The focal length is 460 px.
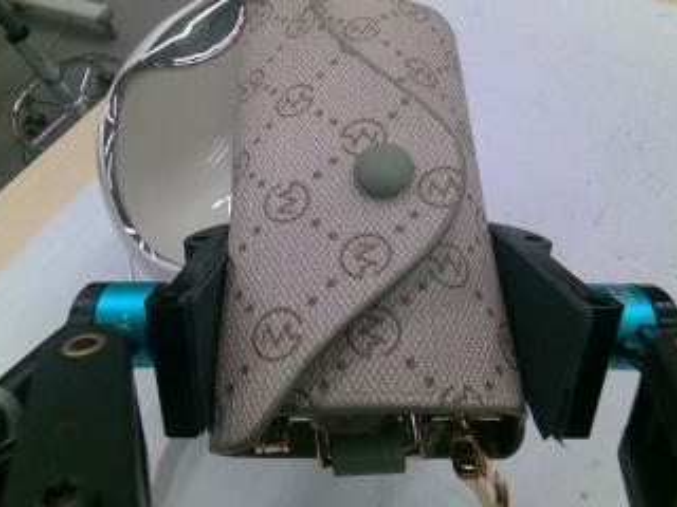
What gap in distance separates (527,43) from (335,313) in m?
0.306

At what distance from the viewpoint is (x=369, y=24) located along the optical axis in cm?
9.7

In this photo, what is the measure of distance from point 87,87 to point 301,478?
4.129 feet

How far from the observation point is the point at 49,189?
30.1 centimetres

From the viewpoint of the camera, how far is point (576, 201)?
244mm

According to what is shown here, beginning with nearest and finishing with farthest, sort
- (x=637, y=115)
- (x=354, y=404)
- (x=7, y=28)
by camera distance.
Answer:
(x=354, y=404), (x=637, y=115), (x=7, y=28)

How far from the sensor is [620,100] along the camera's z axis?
27.4cm

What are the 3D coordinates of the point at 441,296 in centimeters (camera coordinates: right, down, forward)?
(1.6, 0.7, 7.2)

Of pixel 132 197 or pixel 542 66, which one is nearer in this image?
pixel 132 197

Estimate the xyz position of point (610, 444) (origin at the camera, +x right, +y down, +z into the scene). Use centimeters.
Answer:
(10.9, 7.7, 18.8)

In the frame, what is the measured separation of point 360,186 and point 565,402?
1.84 inches

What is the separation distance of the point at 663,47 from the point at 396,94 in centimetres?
30.2

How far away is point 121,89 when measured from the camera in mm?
150

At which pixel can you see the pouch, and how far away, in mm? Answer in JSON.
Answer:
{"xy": [360, 235], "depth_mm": 69}

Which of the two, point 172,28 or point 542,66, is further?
point 542,66

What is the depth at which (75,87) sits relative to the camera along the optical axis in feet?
3.657

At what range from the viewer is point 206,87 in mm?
162

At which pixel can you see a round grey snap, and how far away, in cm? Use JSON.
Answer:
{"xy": [381, 172], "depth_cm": 7.0}

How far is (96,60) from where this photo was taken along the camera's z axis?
1.314 m
